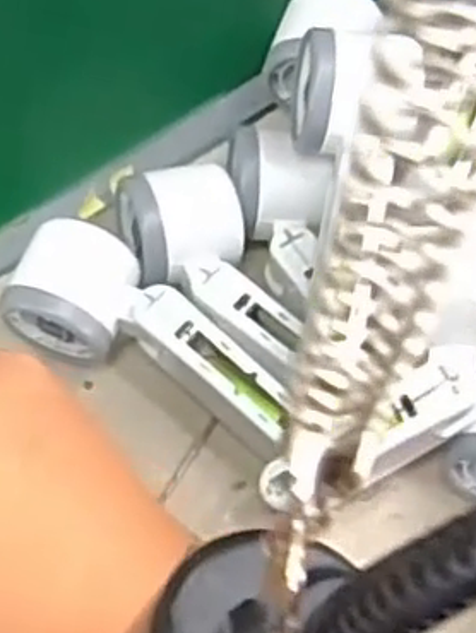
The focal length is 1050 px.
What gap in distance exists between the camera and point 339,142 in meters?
0.505

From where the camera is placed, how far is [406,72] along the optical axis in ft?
1.710

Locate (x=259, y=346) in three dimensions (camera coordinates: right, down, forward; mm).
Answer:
(9, 14, 494)

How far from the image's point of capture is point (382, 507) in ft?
1.674

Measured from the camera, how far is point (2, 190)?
2.616ft

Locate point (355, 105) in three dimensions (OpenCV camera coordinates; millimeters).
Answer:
(55, -101, 513)

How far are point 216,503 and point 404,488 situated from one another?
3.57 inches

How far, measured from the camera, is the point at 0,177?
794 mm

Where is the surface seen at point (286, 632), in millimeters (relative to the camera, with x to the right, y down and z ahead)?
(6, 42, 141)

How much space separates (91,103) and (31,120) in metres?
0.050

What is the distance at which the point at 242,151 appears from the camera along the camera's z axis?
54.5 centimetres

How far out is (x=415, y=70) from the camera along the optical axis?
0.522 metres

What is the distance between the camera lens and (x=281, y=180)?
53.8cm

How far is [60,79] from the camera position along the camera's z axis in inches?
31.80
